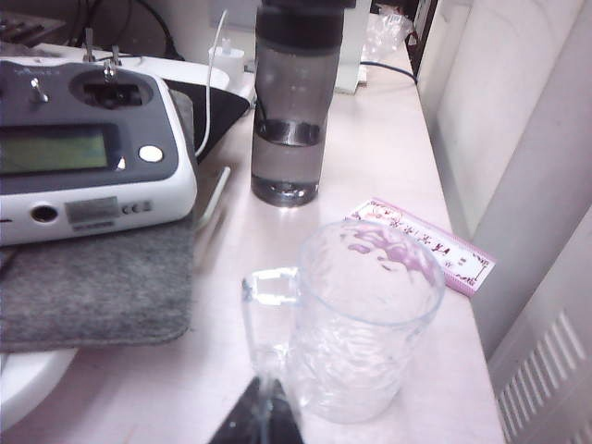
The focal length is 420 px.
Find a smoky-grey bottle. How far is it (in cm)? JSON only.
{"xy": [291, 111], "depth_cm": 35.6}
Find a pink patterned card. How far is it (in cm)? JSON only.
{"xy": [458, 254], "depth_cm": 37.5}
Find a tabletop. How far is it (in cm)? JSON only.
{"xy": [370, 157], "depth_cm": 50.9}
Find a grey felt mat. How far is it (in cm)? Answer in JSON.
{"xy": [102, 287], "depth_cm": 22.5}
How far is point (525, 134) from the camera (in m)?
0.370
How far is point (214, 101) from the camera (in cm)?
43.0
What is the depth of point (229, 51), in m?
0.541
